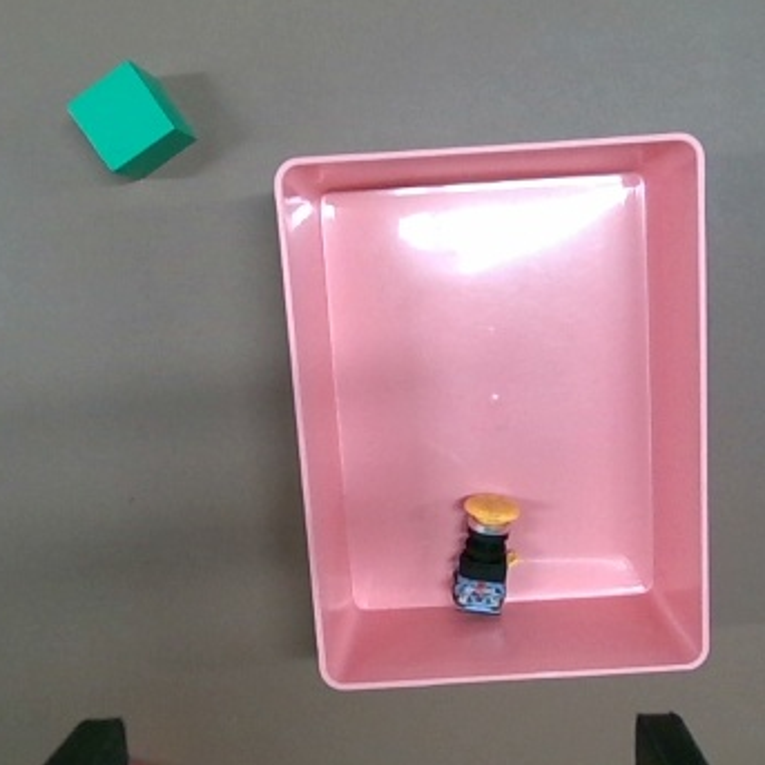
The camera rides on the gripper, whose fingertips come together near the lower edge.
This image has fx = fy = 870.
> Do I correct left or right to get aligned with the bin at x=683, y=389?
right
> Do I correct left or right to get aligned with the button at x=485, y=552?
right
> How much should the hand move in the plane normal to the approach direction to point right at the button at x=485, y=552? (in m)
right: 0.046, down: 0.086
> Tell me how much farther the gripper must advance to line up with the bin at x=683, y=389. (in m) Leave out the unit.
0.377
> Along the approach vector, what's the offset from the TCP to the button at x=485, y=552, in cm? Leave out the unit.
42.7
